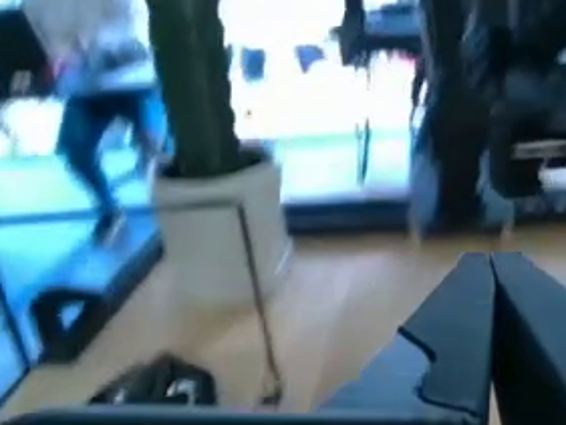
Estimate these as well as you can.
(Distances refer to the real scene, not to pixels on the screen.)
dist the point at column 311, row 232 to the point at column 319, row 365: 273 millimeters
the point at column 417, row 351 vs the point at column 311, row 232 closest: The point at column 417, row 351
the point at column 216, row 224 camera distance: 638 millimeters
